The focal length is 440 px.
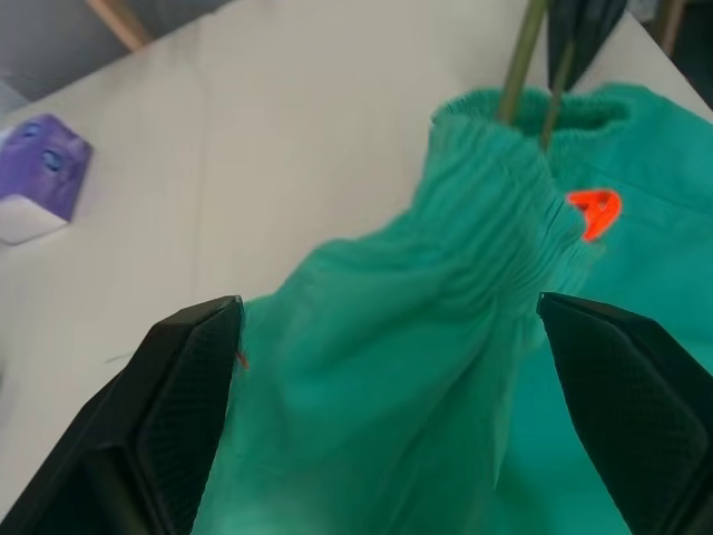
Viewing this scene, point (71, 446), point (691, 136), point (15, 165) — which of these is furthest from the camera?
point (15, 165)

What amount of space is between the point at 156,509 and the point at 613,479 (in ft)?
0.243

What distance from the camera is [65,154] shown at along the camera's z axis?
488 millimetres

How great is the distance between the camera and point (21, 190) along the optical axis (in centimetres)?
44.2

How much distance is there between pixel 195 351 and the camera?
0.249 ft

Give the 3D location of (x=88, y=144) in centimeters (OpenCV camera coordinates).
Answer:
(-32.6, -15.2, 52.6)

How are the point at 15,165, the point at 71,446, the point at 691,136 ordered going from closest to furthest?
the point at 71,446, the point at 691,136, the point at 15,165

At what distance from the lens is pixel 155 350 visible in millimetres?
71

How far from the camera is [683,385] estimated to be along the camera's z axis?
63mm

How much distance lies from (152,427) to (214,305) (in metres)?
0.034

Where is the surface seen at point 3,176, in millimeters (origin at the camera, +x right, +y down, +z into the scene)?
(-376, -99, 461)

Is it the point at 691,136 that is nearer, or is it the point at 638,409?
the point at 638,409

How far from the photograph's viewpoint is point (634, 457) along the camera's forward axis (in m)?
0.070

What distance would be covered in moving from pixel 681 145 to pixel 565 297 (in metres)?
0.194

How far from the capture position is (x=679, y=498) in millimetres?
61

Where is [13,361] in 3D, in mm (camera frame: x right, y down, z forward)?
(-316, 85, 398)

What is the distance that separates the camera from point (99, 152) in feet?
1.734

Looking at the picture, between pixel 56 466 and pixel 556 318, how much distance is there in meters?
0.094

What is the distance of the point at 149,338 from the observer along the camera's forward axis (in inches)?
2.95

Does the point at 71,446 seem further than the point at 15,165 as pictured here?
No

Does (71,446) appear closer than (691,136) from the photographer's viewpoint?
Yes

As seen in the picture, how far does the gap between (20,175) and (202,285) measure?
0.273 meters
